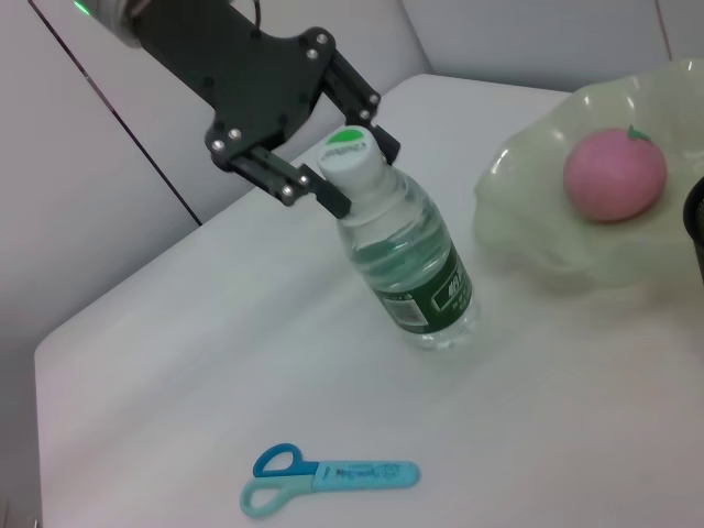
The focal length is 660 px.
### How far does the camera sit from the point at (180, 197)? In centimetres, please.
around 85.0 centimetres

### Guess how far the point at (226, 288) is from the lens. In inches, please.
around 26.5 inches

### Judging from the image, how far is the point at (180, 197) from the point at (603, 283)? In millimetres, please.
around 582 millimetres

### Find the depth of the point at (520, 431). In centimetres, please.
around 37.1 centimetres

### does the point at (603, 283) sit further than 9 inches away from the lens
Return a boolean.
true

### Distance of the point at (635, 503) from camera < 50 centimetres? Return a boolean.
true

